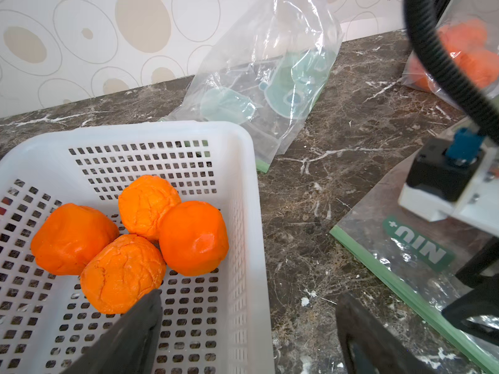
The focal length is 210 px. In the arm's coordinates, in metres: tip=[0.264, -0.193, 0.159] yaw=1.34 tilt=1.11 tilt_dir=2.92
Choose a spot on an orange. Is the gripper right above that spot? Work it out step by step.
Orange: pixel (76, 231)
Going straight down, the gripper lands at: (247, 318)
Offset right in the picture ≈ -0.168 m
Offset up in the picture ≈ 0.074 m
Picture right, in the arm's axes = (cos(yaw), sin(yaw)) = (cos(1.34), sin(1.34)) = (0.229, 0.973)
Picture up, in the arm's axes = (-sin(yaw), cos(yaw)) = (-0.973, 0.229)
Move = offset right × picture right + offset up × picture up = -0.168 × (0.229, 0.973) + 0.074 × (-0.973, 0.229) = (-0.110, -0.147) m
Goal = tip + move = (0.264, -0.193) + (-0.110, -0.147) = (0.154, -0.340) m
Length of the move = √((-0.110)² + (-0.147)²) = 0.184 m
Lined up (within 0.02 m)? 0.184 ≥ 0.02, so no
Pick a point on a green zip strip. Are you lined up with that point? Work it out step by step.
Green zip strip: pixel (413, 299)
Going straight down, the gripper lands at: (247, 318)
Offset right in the picture ≈ 0.178 m
Offset up in the picture ≈ 0.026 m
Picture right, in the arm's axes = (cos(yaw), sin(yaw)) = (cos(1.34), sin(1.34)) = (0.229, 0.973)
Picture up, in the arm's axes = (-sin(yaw), cos(yaw)) = (-0.973, 0.229)
Move = offset right × picture right + offset up × picture up = 0.178 × (0.229, 0.973) + 0.026 × (-0.973, 0.229) = (0.015, 0.179) m
Goal = tip + move = (0.264, -0.193) + (0.015, 0.179) = (0.279, -0.014) m
Length of the move = √(0.015² + 0.179²) = 0.180 m
Lined up (within 0.02 m)? 0.180 ≥ 0.02, so no
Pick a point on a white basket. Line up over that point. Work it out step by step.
White basket: pixel (24, 321)
Going straight down, the gripper lands at: (247, 318)
Offset right in the picture ≈ -0.217 m
Offset up in the picture ≈ 0.006 m
Picture right, in the arm's axes = (cos(yaw), sin(yaw)) = (cos(1.34), sin(1.34)) = (0.229, 0.973)
Picture up, in the arm's axes = (-sin(yaw), cos(yaw)) = (-0.973, 0.229)
Move = offset right × picture right + offset up × picture up = -0.217 × (0.229, 0.973) + 0.006 × (-0.973, 0.229) = (-0.056, -0.210) m
Goal = tip + move = (0.264, -0.193) + (-0.056, -0.210) = (0.208, -0.403) m
Length of the move = √((-0.056)² + (-0.210)²) = 0.217 m
Already lined up (within 0.02 m)? 0.217 ≥ 0.02, so no
